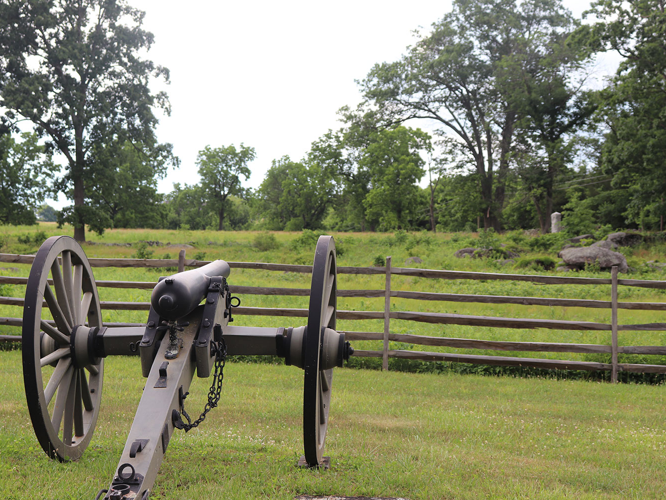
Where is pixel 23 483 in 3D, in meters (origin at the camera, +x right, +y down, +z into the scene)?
(-1.75, 1.32, 3.15)

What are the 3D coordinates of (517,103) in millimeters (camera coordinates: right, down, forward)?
(10668, -8461, 32752)

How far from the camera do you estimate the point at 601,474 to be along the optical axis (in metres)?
3.84

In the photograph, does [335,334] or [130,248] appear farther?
[130,248]

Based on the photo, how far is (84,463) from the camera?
349 cm

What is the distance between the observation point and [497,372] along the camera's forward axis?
864cm

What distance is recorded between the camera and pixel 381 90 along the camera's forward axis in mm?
35162

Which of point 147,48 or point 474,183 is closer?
point 147,48

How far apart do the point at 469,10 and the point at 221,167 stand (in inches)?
1456

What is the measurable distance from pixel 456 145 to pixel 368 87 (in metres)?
6.81

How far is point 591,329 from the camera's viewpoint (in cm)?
838

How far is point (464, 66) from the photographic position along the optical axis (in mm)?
34166

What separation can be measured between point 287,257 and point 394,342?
49.9 feet

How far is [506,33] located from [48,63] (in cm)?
2596

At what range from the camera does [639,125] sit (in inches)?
943

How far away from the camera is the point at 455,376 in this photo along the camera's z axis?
8147 millimetres

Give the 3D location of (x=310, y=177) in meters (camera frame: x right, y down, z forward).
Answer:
(-2.43, -7.80, 60.65)

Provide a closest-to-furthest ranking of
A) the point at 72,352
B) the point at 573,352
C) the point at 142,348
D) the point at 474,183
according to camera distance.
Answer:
the point at 142,348 → the point at 72,352 → the point at 573,352 → the point at 474,183

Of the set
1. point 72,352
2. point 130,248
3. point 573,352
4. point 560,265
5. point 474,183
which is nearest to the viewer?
point 72,352

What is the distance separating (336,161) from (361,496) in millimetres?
51958

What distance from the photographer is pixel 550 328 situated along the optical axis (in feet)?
27.2

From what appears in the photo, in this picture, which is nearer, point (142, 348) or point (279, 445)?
point (142, 348)

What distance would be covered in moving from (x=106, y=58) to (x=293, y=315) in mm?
23159
